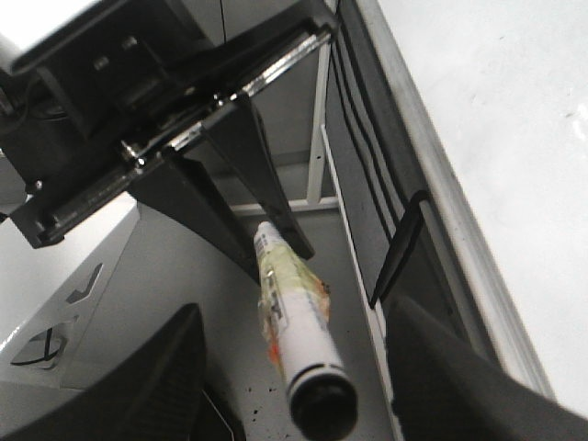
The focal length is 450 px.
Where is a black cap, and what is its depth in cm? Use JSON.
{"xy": [322, 404], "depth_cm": 8.4}
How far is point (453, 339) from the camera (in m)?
0.091
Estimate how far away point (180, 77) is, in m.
0.164
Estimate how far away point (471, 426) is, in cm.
6.7
